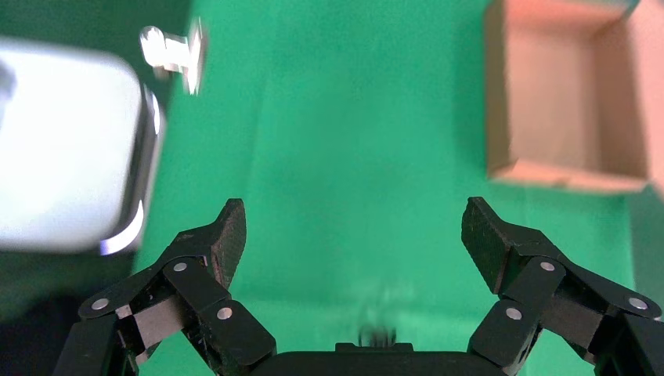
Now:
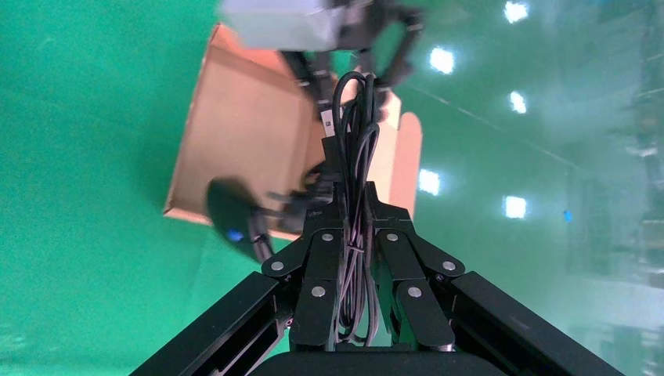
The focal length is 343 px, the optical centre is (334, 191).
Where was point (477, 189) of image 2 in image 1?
out of view
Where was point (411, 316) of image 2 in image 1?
on the gripper
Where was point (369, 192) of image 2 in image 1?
on the gripper
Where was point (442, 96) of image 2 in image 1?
out of view
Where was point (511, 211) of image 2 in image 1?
out of view
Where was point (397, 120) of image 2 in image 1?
out of view
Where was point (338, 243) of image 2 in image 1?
on the gripper
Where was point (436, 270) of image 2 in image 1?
on the gripper
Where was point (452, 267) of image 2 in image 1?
on the gripper
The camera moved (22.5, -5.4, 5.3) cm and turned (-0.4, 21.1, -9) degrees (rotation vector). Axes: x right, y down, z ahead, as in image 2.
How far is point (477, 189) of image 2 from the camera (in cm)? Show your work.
Same point in image 1: out of view, so can't triangulate
Depth by eye: about 72.0 cm
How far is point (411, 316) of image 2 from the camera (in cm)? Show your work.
Same point in image 1: it moves with the camera, so can't triangulate
Depth by eye: about 8.1 cm
